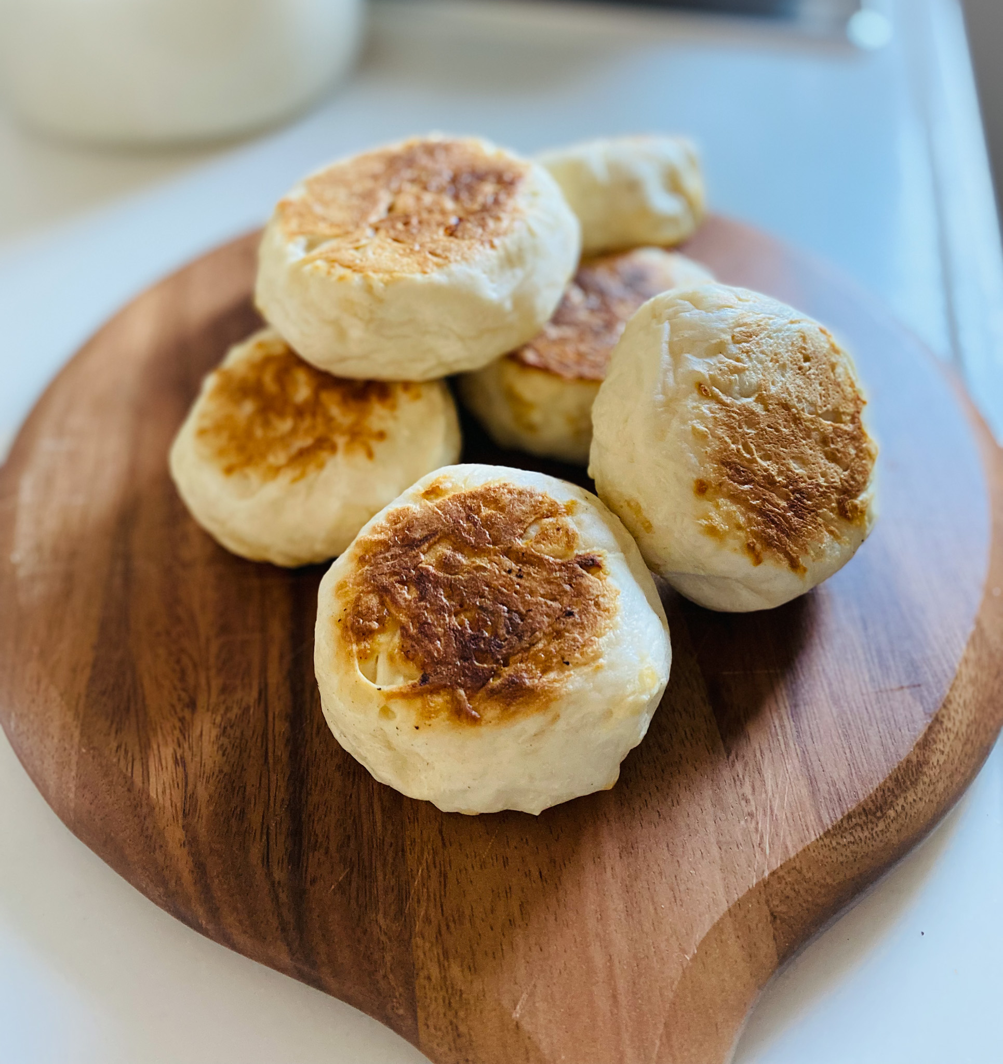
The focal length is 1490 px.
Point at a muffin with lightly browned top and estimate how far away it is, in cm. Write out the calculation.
Location: (489, 640)
Endpoints: (317, 637), (668, 647)
Size in the image = sqrt((668 - 317)^2 + (647 - 637)^2) = 351 px
Real size ≈ 8.3 cm
Depth = focal length * real size / size in the image = 1490 * 8.3 / 351 = 35.2 cm
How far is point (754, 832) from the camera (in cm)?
36.1
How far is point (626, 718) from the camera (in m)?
0.348
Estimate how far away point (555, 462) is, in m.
0.443
